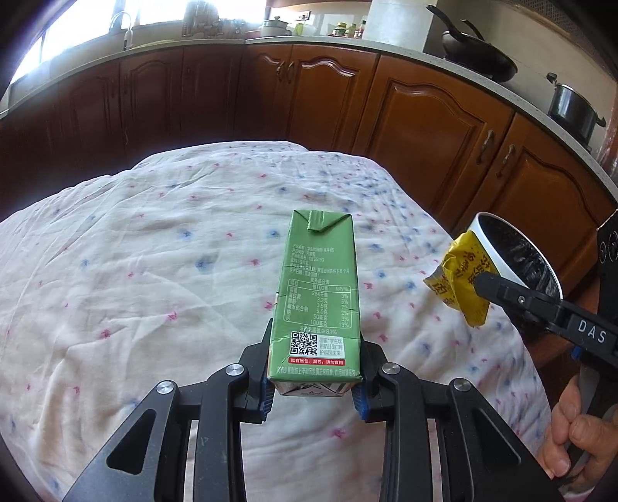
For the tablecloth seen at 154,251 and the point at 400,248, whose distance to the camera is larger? the point at 400,248
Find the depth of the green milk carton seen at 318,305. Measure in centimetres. 9.1 cm
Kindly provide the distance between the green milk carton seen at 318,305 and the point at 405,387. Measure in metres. 0.045 m
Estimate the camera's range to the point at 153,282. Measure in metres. 0.159 m
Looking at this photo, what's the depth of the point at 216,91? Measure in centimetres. 106.1 cm
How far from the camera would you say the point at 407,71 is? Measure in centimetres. 51.6 cm
